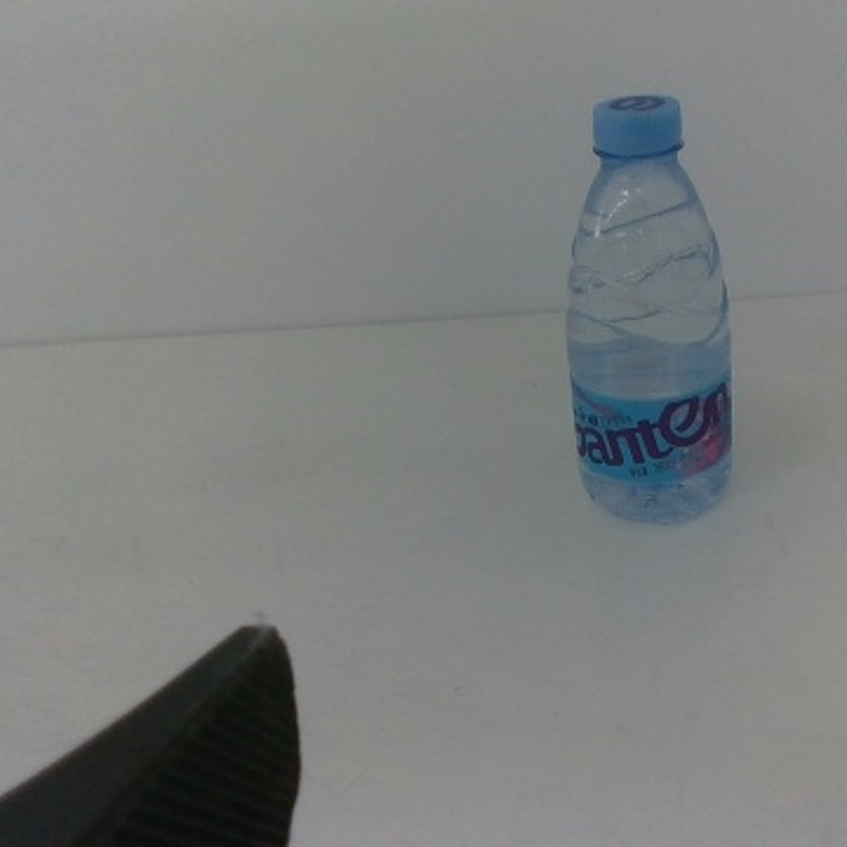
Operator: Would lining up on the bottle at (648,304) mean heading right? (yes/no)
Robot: yes
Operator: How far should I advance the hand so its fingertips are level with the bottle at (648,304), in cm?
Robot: Looking down the gripper's axis, the fingertips are behind the bottle at (648,304) by 28.2 centimetres.
